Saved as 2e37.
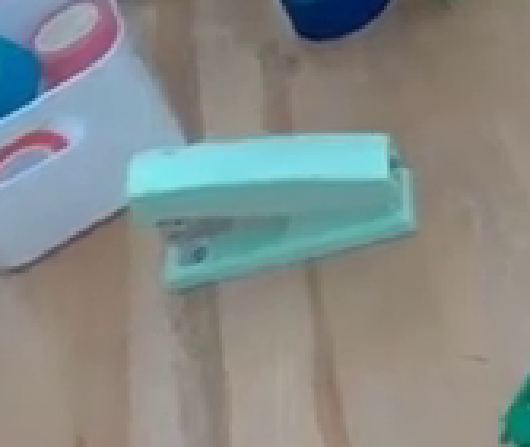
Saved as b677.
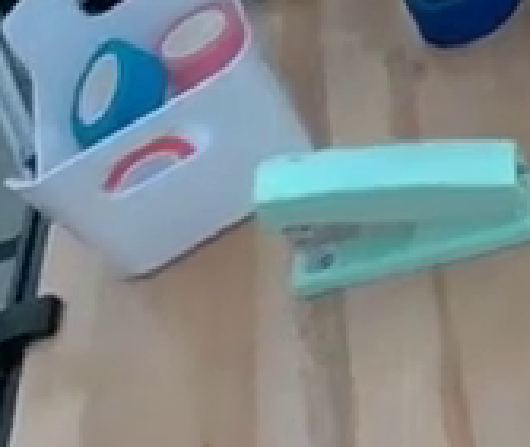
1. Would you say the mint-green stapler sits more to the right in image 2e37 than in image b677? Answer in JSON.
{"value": "no"}
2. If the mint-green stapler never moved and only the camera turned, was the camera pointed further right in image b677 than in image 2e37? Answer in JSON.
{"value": "no"}
